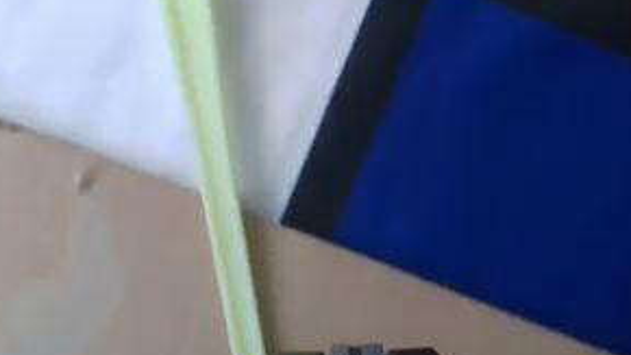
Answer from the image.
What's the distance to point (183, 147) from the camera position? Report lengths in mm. 383 mm
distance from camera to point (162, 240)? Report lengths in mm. 385 mm
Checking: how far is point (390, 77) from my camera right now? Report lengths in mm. 373 mm
